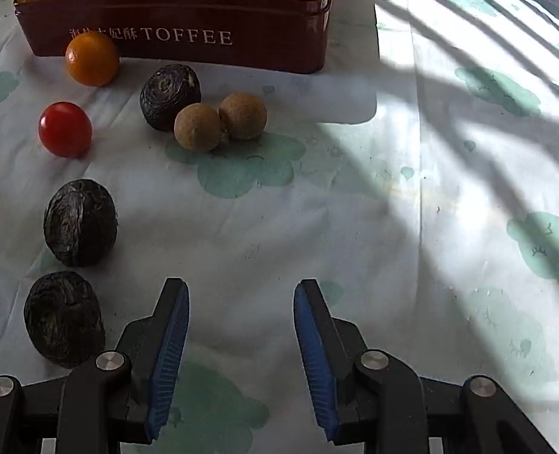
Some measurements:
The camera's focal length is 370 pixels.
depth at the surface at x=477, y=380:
7 centimetres
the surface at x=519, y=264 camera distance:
16 centimetres
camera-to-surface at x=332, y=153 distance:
19 centimetres
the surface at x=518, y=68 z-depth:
24 centimetres
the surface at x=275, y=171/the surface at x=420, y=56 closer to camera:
the surface at x=275, y=171
